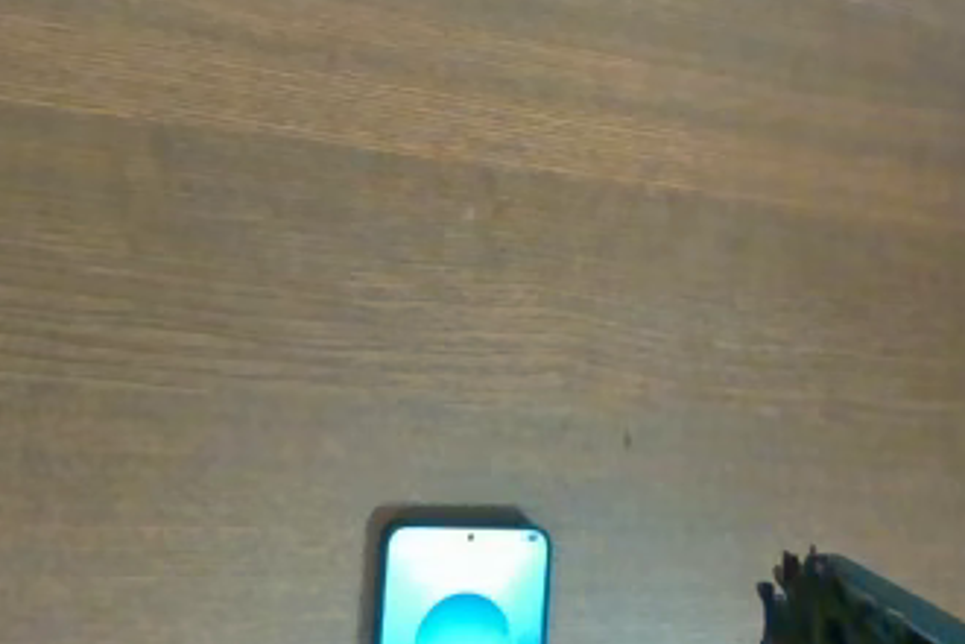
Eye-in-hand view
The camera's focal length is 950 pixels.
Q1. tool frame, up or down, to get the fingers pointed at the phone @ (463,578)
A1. down

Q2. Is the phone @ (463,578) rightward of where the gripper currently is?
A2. yep

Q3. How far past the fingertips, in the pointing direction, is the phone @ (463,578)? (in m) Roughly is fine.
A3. around 0.23 m

